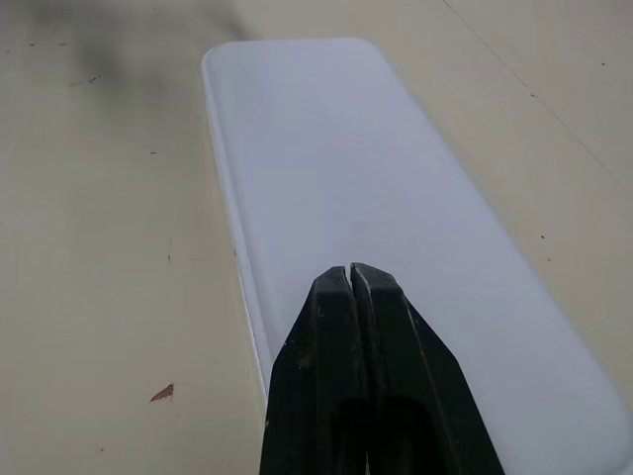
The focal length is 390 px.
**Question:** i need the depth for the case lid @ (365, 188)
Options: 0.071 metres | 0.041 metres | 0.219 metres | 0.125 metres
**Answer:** 0.125 metres

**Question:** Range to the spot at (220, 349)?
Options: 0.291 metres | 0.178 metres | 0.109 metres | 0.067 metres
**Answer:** 0.109 metres

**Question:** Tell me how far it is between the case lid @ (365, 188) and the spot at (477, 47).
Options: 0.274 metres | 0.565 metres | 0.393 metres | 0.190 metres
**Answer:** 0.190 metres

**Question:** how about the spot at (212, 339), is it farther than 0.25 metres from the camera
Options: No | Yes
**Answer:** No

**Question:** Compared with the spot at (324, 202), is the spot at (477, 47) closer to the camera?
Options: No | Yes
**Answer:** No

